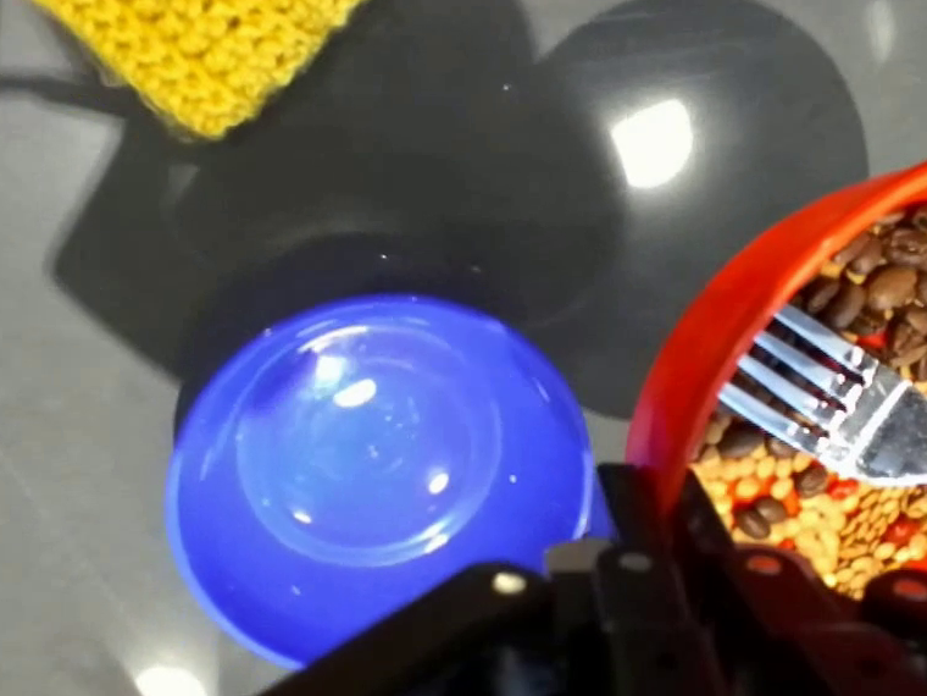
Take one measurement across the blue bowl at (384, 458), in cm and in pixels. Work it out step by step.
Real size: about 13.6 cm
Edge pixels: (171, 544), (563, 381)
Size in pixels = sqrt((563 - 171)^2 + (544 - 381)^2) = 425 px
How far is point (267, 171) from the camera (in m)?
0.287
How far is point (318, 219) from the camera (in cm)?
29.7
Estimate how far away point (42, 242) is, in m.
0.280
